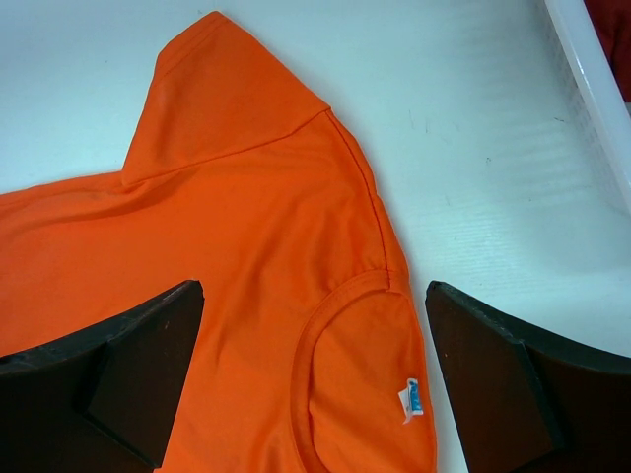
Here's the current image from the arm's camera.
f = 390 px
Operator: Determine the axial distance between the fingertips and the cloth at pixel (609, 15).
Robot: 7.2 in
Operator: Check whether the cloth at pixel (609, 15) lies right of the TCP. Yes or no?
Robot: Yes
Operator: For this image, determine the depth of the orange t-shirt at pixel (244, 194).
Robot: 12.2 in
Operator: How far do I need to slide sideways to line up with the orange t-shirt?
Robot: 2.2 in to the left
